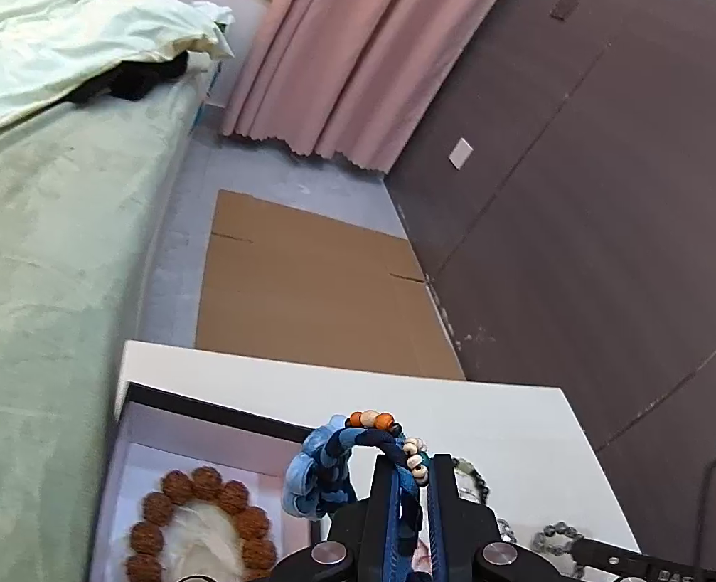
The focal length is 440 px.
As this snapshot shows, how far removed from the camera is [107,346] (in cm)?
27.8

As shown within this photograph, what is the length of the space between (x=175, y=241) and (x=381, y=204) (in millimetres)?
886

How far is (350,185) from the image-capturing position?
1734 mm

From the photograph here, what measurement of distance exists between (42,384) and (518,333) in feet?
3.22

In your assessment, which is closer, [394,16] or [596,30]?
[596,30]

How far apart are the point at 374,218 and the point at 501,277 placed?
24.83 inches

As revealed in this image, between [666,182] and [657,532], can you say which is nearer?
[657,532]

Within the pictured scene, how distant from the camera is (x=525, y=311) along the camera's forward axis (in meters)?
1.00

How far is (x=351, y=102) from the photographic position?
152.6 centimetres

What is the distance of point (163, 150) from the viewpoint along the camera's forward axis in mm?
511

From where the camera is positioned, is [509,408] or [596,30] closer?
[509,408]

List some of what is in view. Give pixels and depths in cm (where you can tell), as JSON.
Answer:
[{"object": "blue braided bracelet", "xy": [367, 464]}, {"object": "brown bead bracelet", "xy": [200, 536]}, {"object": "open box", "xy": [122, 500], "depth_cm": 19.5}, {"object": "white table", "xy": [520, 422], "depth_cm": 39.0}]

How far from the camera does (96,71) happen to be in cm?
47.8

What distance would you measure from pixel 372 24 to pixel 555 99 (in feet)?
2.23

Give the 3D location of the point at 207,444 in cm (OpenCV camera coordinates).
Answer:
(-8.6, 8.2, 22.4)

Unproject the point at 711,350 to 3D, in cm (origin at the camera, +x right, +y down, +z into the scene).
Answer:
(59.8, 8.0, 56.2)

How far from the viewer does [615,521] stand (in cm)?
33.2

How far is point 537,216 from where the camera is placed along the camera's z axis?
1031mm
